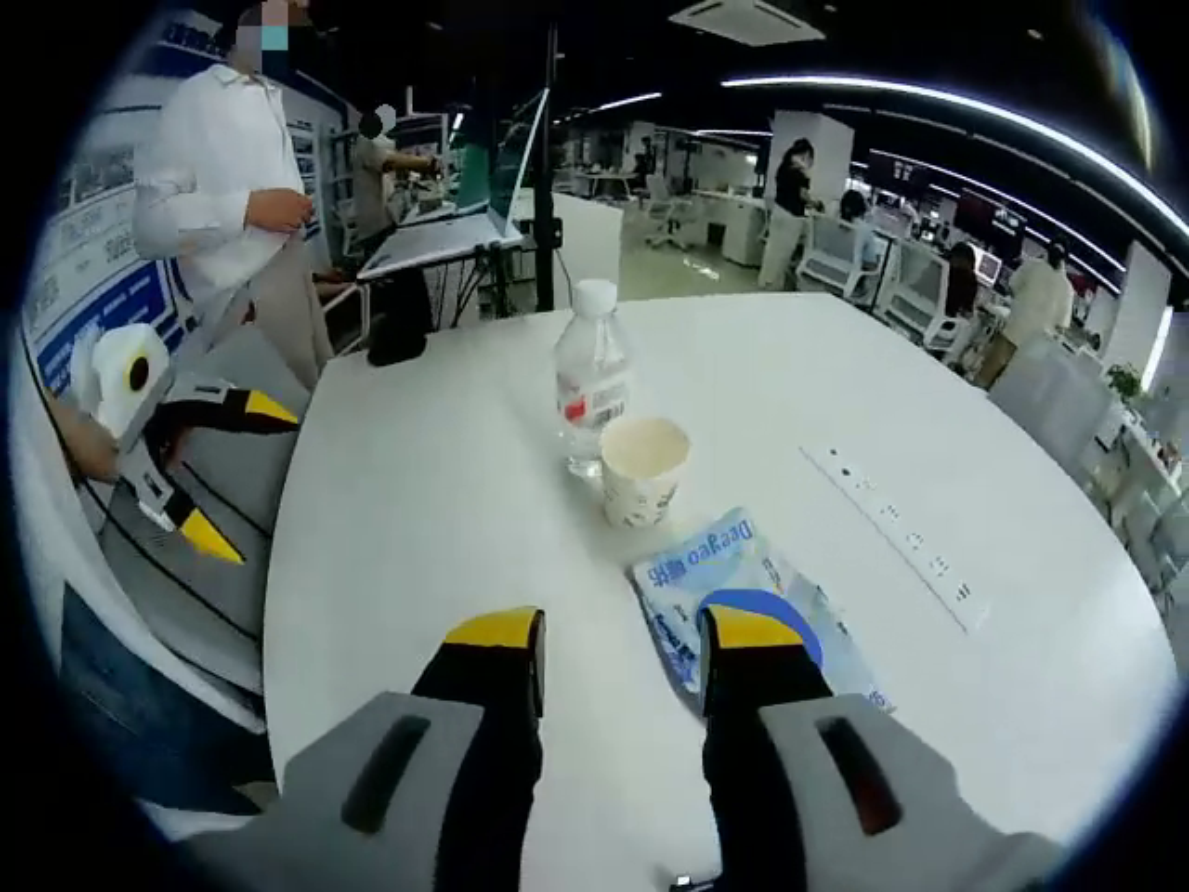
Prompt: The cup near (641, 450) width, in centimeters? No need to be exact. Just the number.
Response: 6

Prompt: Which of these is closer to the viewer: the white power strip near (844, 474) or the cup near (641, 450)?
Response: cup

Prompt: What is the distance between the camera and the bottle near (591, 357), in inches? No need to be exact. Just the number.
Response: 11

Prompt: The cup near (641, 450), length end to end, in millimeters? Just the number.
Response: 82

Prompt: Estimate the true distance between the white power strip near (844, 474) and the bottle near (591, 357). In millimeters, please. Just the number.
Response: 303

